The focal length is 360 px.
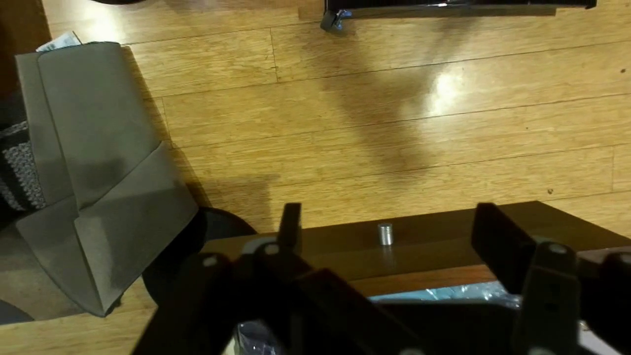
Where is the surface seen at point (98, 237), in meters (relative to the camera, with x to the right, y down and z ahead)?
(-0.495, 0.133, 0.817)

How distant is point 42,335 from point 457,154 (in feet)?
4.389

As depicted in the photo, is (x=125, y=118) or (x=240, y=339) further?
(x=125, y=118)

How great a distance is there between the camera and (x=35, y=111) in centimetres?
85.9

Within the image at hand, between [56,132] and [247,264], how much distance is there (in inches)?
38.08

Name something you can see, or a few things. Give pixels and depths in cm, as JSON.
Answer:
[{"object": "small silver knob", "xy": [385, 233], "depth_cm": 31.5}]

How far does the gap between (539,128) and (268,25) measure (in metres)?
0.778

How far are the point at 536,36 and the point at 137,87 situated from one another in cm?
104.6

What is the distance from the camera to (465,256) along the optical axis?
28.0 centimetres

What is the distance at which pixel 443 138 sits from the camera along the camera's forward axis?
3.257 ft

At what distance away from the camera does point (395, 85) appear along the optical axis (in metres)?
0.961

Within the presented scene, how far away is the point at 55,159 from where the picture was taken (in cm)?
87.2

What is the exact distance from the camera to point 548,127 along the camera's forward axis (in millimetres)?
994

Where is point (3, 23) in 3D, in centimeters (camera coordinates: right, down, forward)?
(-75.3, -37.1, 86.9)

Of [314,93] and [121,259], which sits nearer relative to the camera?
[121,259]

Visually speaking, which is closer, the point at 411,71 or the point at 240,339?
the point at 240,339

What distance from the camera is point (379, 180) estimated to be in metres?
1.012

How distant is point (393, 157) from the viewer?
39.35 inches
